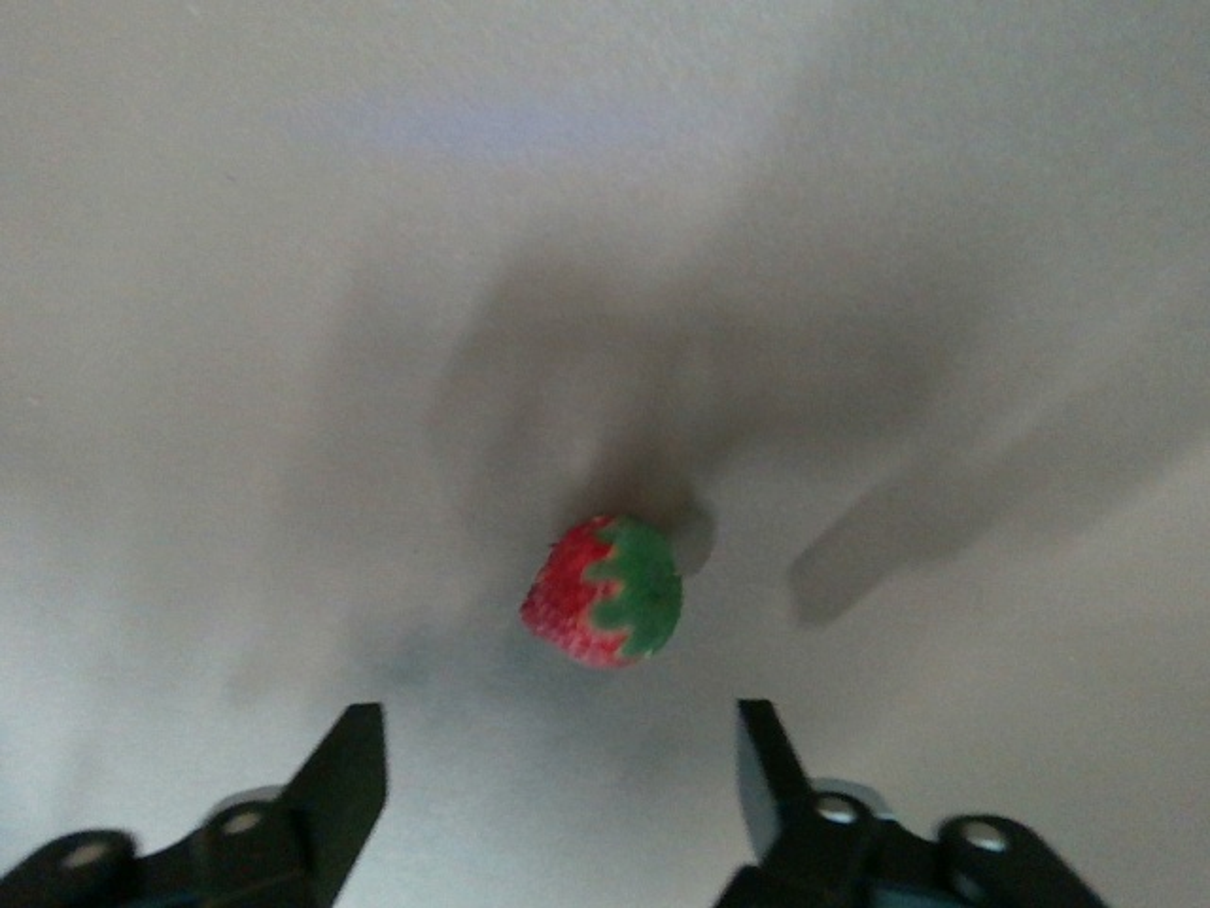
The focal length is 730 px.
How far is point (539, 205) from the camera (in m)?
0.133
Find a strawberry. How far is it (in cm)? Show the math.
Position in the image: (602, 600)
Edge pixels: (575, 659), (647, 525)
Size in the image = sqrt((647 - 575)^2 + (659 - 525)^2) = 152 px
True size: about 3.0 cm
Distance = focal length * true size / size in the image = 730 * 3.0 / 152 = 14.4 cm
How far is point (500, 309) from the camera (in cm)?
14.2
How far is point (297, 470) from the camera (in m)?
0.165
